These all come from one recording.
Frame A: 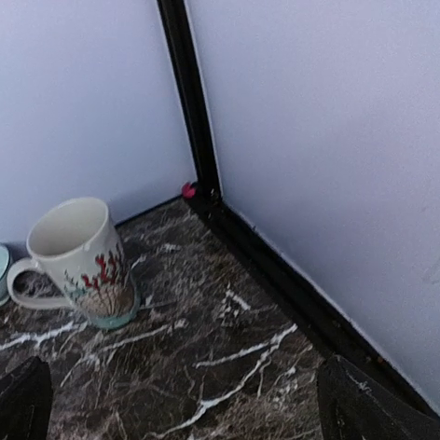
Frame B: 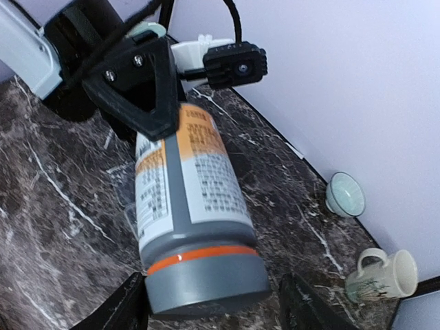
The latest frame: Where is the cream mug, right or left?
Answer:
right
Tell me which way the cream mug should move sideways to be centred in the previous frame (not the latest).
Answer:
right
